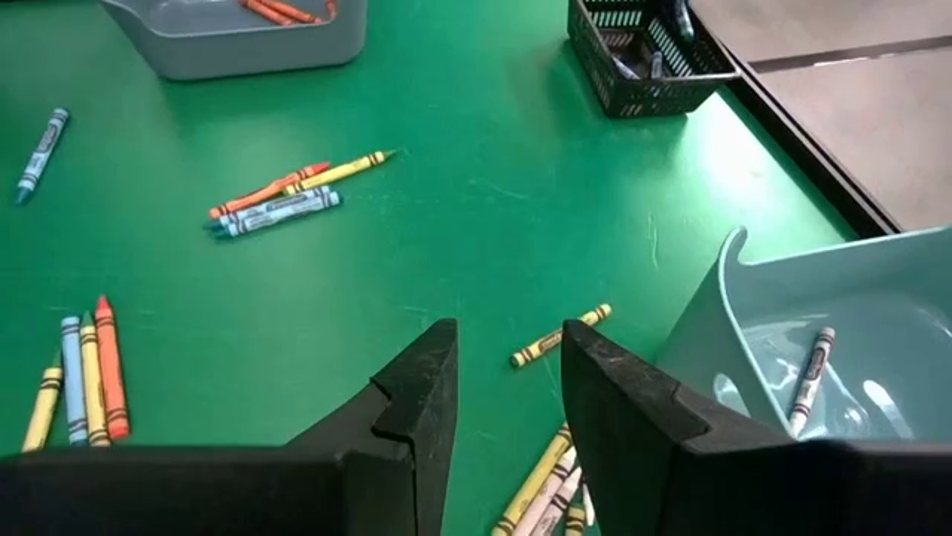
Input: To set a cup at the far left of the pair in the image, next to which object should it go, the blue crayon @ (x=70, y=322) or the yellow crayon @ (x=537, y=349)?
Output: The blue crayon
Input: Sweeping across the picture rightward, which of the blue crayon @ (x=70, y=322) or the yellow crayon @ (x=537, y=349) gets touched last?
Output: The yellow crayon
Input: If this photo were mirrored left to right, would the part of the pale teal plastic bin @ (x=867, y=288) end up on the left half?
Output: Yes
